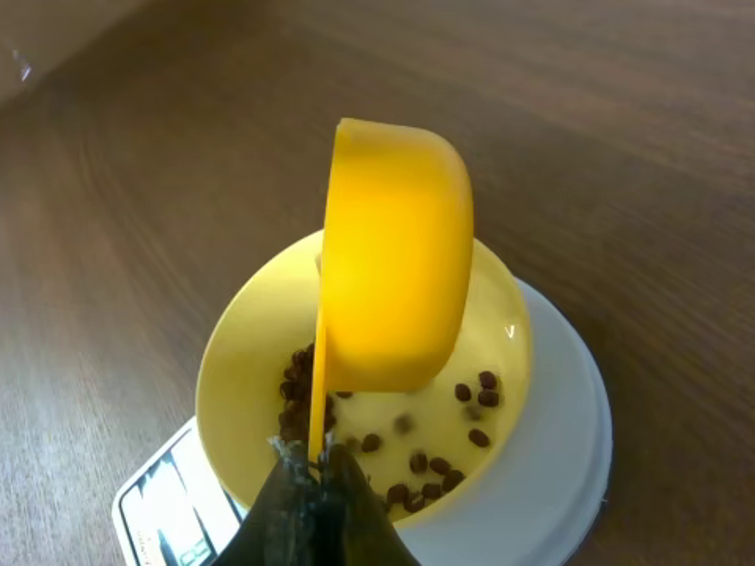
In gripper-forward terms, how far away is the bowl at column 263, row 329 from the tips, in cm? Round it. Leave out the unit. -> 12
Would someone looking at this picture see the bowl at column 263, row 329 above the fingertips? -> Yes
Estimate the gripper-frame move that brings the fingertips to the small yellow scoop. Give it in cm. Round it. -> right 2, up 3 and forward 3
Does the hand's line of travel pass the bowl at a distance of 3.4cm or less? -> No
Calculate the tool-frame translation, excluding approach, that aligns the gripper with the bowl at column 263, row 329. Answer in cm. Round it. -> left 3 and down 4
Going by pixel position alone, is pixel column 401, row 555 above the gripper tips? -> No
